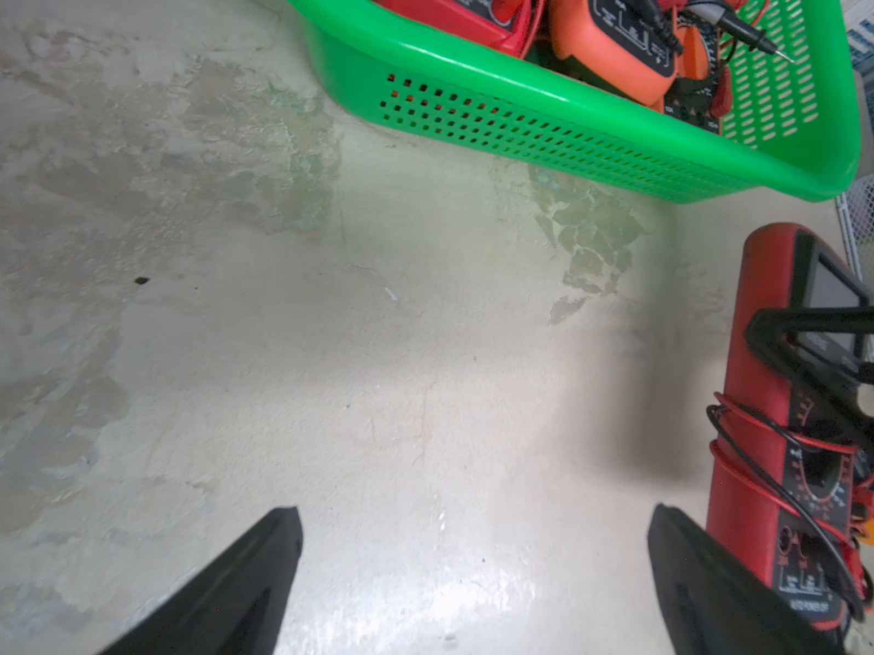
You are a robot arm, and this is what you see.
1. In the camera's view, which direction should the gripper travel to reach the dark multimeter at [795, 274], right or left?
right
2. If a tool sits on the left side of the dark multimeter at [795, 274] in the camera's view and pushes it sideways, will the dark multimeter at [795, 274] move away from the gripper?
yes
